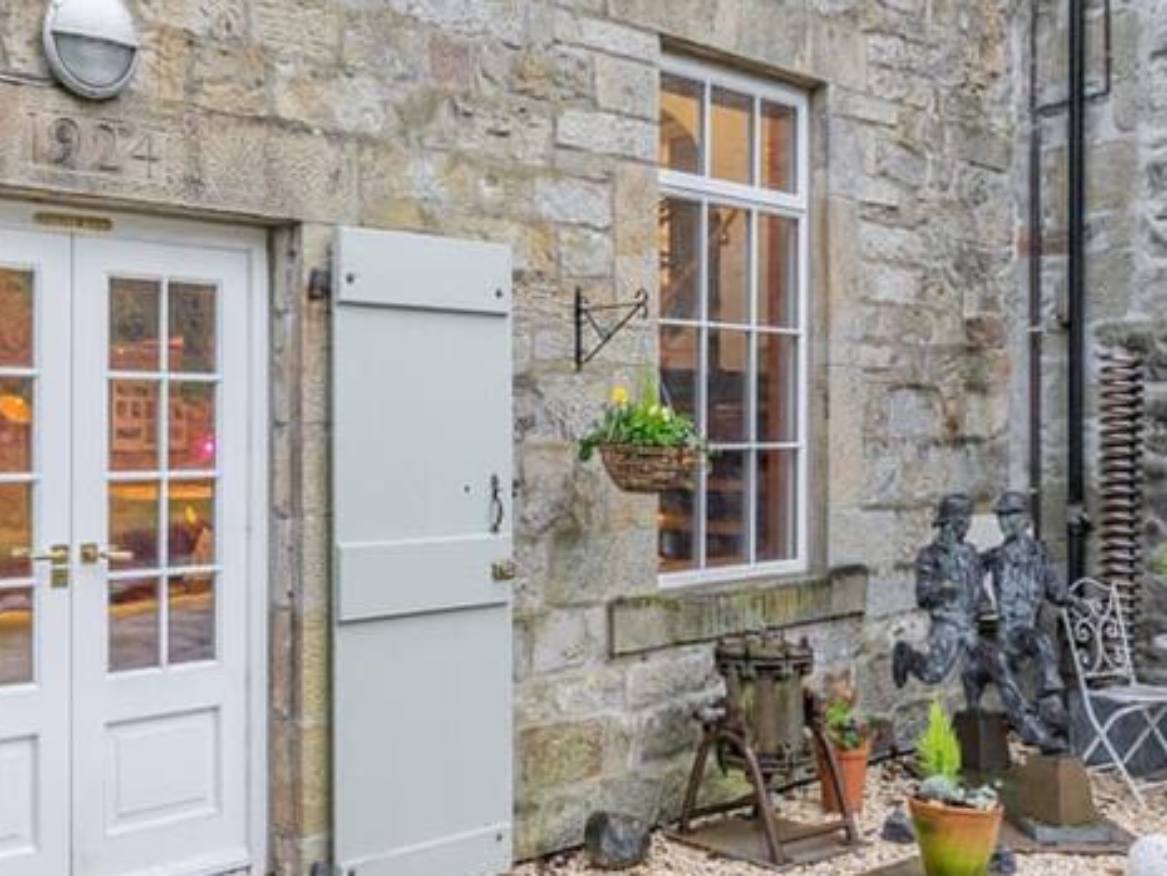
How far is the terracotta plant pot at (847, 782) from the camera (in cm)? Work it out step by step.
Opposite edges: (850, 744), (850, 814)
Physical size ≈ 25.3 cm
Size in the image = 814 - 744 = 70 px
Focal length ≈ 1360 px
Distance = focal length × physical size / size in the image = 1360 × 25.3 / 70 = 491.5 cm
